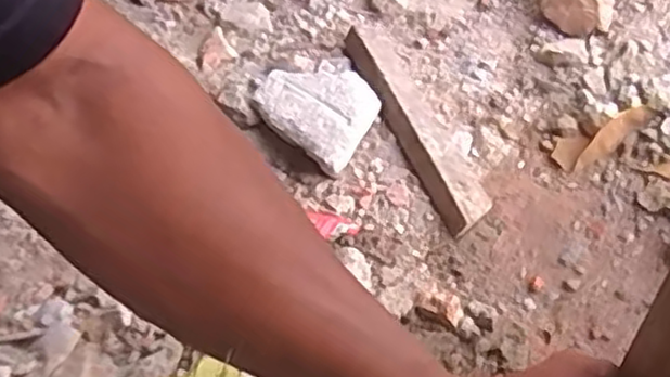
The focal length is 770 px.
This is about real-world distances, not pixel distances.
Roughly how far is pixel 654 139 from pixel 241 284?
41.5cm

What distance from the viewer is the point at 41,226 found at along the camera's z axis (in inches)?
13.15

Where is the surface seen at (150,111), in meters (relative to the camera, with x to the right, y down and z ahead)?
(-0.072, -0.031, 0.310)

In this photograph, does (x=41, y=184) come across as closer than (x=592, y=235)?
Yes

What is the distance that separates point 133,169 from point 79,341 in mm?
280

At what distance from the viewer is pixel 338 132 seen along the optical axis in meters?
0.609

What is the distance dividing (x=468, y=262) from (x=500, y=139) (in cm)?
12.0

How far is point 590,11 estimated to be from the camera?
2.142 ft

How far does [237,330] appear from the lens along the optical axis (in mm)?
340

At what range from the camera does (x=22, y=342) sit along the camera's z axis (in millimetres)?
557

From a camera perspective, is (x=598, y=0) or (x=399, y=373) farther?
(x=598, y=0)

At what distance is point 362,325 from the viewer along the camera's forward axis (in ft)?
1.118

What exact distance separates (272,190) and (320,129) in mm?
268

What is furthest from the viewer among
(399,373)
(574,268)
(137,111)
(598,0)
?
(598,0)

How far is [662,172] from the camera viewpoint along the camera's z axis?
23.47 inches

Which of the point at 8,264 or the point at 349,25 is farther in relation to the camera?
the point at 349,25

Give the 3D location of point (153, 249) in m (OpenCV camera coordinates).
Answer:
(-0.071, 0.024, 0.319)

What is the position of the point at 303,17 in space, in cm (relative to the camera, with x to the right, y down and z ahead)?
(-2.9, -16.0, 71.6)

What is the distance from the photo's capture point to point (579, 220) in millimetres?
582

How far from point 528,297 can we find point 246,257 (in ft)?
0.963

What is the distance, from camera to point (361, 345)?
13.34 inches

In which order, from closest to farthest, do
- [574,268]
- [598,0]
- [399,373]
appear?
[399,373]
[574,268]
[598,0]

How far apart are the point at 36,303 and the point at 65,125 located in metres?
0.306
